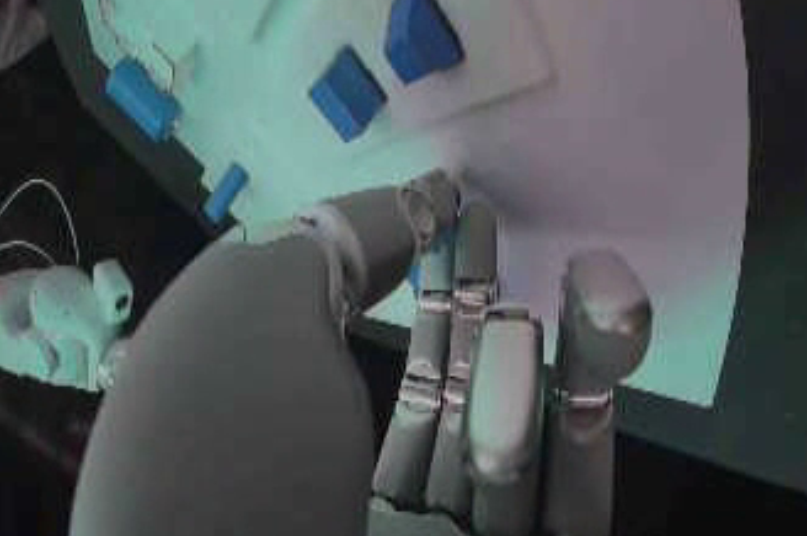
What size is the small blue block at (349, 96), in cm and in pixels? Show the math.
Physical size ≈ 2.0 cm
Opposite edges: (328, 68), (368, 122)
Apparent size = sqrt((368 - 328)^2 + (122 - 68)^2) = 67 px
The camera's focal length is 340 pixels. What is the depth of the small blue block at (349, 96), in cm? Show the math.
Depth = focal length * physical size / apparent size = 340 * 2.0 / 67 = 10.1 cm
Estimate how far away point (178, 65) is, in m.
0.154
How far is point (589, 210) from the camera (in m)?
0.098
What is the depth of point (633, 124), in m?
0.066
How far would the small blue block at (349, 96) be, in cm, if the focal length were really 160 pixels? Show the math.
Depth = focal length * physical size / apparent size = 160 * 2.0 / 67 = 4.8 cm
